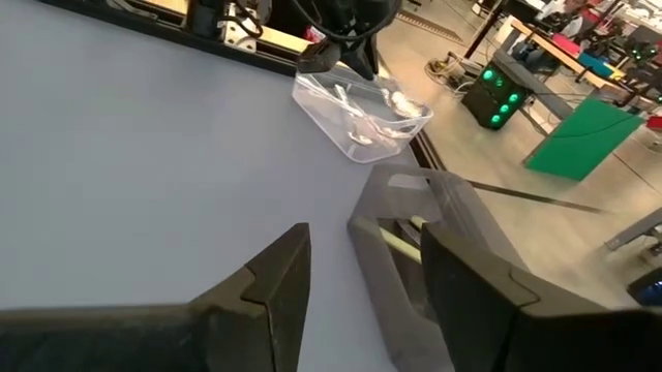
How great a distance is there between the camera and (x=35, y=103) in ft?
1.09

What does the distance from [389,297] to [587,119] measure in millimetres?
2990

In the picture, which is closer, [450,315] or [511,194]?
[450,315]

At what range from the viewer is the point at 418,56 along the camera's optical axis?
385.2 cm

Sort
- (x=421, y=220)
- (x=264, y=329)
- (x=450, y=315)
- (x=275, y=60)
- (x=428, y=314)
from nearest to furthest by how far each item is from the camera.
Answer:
(x=264, y=329)
(x=450, y=315)
(x=428, y=314)
(x=421, y=220)
(x=275, y=60)

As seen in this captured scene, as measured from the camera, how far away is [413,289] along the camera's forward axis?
35.2 centimetres

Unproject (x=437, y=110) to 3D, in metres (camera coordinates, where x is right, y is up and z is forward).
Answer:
(0.957, 0.659, 2.939)

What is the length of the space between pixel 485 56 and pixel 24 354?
4.31 meters

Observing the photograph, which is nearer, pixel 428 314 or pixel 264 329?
pixel 264 329

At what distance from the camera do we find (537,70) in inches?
125.55

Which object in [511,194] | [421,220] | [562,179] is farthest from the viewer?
[562,179]

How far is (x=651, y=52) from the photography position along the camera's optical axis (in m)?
2.67

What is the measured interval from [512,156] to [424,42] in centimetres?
214.8

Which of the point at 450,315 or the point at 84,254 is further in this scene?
the point at 84,254

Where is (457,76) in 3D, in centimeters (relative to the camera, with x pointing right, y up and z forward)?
(135.1, 112.7, 347.7)

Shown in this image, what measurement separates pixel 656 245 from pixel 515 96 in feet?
4.92

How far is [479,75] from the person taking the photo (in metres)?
3.16

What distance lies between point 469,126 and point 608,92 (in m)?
0.97

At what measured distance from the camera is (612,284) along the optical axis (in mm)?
2039

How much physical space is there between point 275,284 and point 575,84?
3.52 metres

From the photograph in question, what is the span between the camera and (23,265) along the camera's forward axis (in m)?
0.23

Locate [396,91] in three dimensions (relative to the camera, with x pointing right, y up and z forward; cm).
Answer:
(13.3, 18.2, 65.1)

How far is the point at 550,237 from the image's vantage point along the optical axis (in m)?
2.15
